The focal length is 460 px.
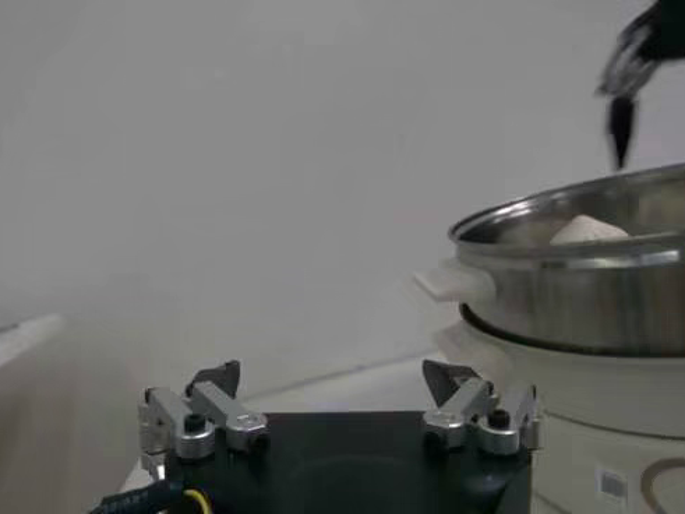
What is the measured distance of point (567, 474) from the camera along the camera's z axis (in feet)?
1.086

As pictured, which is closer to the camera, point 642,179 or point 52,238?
point 642,179

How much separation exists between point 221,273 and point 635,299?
520mm

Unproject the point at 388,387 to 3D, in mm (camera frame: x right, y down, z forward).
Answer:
(62, 178, 632)

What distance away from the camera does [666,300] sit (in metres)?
0.262

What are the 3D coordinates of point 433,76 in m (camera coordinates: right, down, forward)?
(0.124, -0.249, 0.644)

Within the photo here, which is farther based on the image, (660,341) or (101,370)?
(101,370)

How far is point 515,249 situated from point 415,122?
15.29 inches

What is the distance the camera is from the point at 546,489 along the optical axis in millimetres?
355

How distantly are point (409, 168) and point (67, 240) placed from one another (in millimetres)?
502

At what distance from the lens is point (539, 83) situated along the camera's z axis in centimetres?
65.9

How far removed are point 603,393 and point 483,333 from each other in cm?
8.6

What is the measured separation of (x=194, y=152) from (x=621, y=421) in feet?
1.850

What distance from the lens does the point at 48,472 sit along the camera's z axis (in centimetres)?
68.2

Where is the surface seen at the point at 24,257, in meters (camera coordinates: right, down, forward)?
(-0.462, 0.001, 0.628)

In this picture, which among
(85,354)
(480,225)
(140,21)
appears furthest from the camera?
(85,354)

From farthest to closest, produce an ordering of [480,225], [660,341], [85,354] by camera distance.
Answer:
[85,354], [480,225], [660,341]

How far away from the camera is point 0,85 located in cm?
59.5

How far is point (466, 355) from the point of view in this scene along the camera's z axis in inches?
14.32

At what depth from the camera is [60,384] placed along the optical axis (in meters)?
0.662

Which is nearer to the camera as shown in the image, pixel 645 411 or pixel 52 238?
pixel 645 411

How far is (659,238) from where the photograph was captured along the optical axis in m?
0.258

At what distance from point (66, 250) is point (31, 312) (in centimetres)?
10.9
